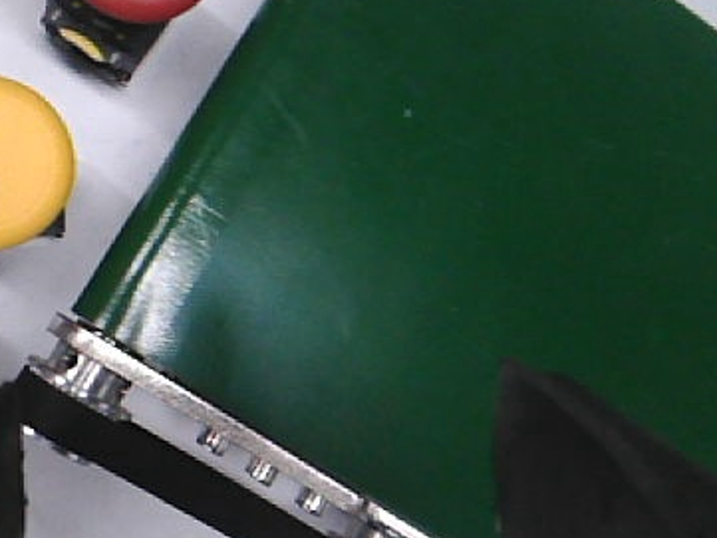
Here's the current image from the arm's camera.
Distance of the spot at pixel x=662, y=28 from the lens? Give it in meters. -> around 0.261 m
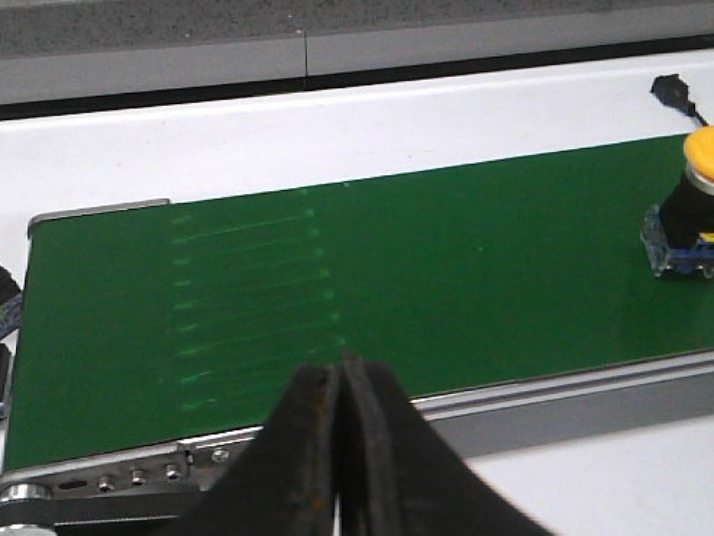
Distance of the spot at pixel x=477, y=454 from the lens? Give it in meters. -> around 0.383 m
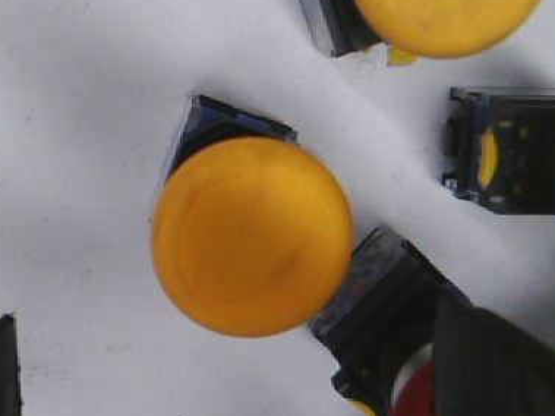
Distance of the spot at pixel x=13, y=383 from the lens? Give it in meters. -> around 0.110 m
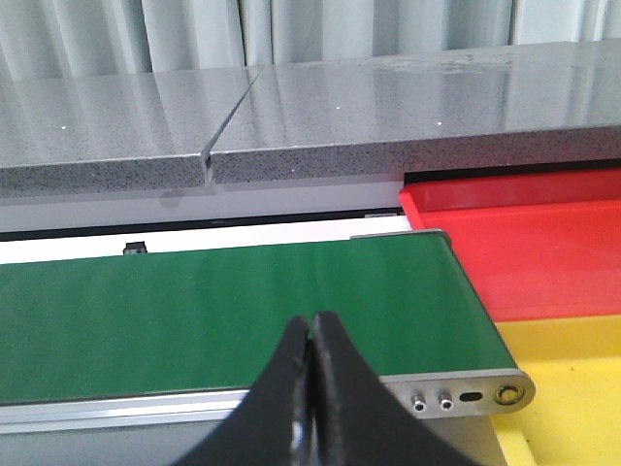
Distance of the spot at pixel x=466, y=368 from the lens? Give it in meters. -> around 0.252 m
